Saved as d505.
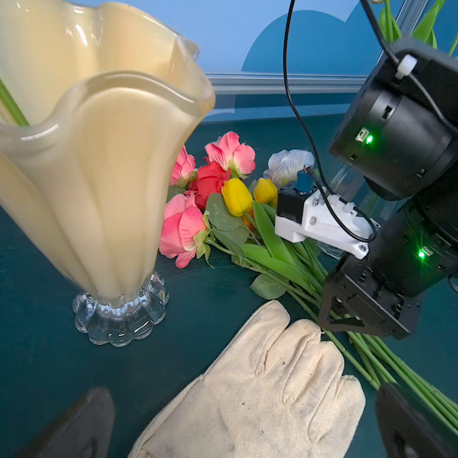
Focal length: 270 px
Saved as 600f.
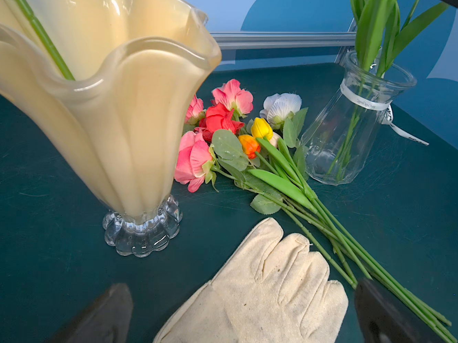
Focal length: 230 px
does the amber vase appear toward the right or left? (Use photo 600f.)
left

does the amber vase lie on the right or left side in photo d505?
left

